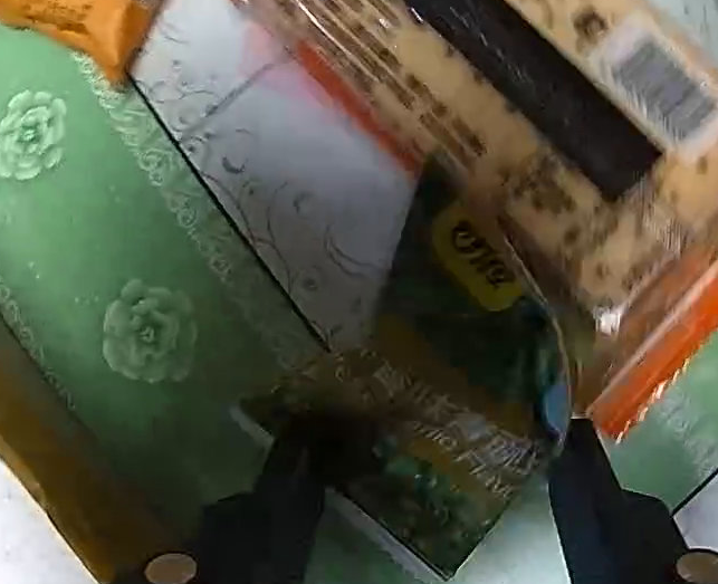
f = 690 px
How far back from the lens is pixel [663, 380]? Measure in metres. Around 0.120 metres.
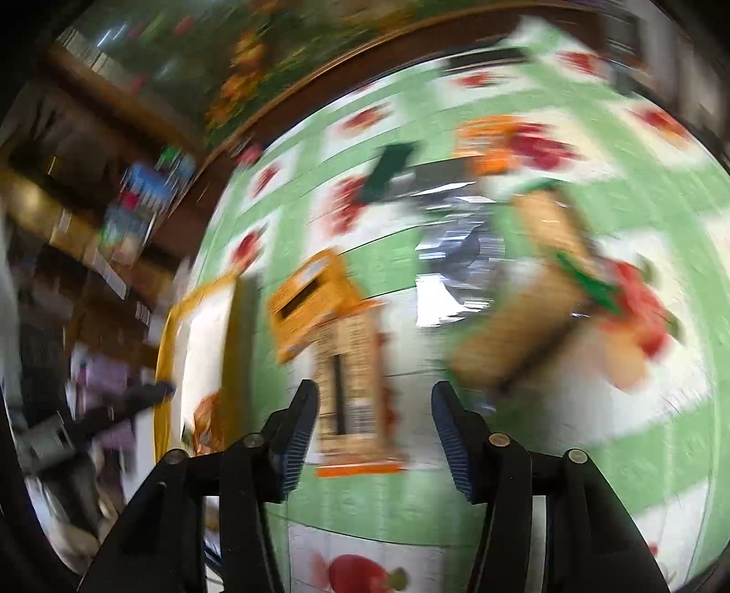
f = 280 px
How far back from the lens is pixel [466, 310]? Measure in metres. Around 0.175 metres.
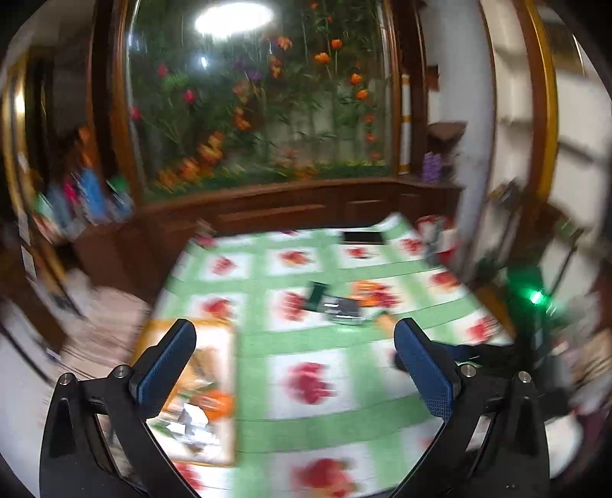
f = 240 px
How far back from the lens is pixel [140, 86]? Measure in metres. Around 0.929 metres.
